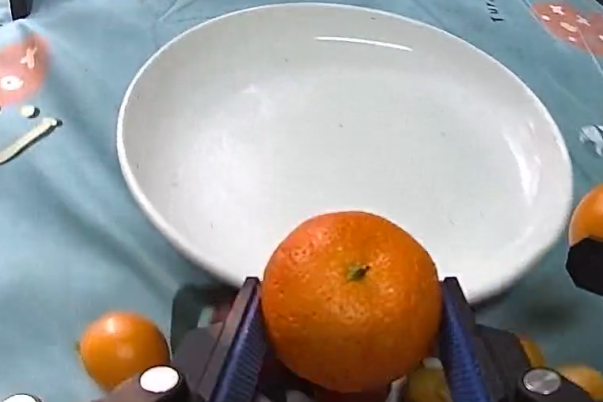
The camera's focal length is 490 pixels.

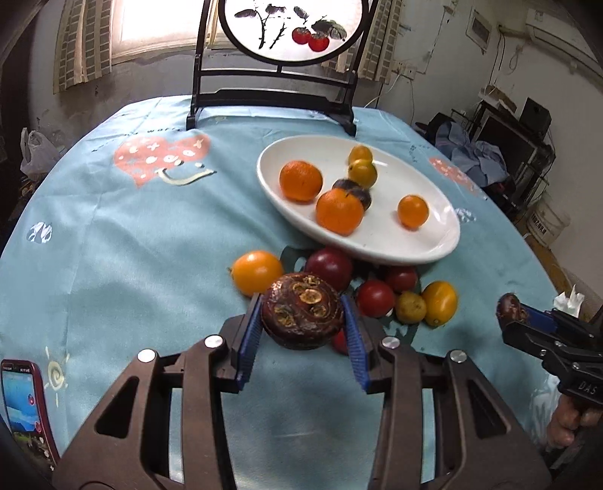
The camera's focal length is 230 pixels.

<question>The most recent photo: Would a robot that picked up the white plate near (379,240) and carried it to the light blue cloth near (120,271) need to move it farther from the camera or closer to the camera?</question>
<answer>closer</answer>
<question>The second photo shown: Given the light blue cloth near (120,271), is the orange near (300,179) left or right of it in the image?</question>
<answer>right</answer>
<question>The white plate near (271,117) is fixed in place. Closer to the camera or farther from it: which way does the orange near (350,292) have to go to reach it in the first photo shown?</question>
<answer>farther</answer>
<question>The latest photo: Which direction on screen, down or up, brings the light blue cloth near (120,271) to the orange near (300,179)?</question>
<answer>up</answer>
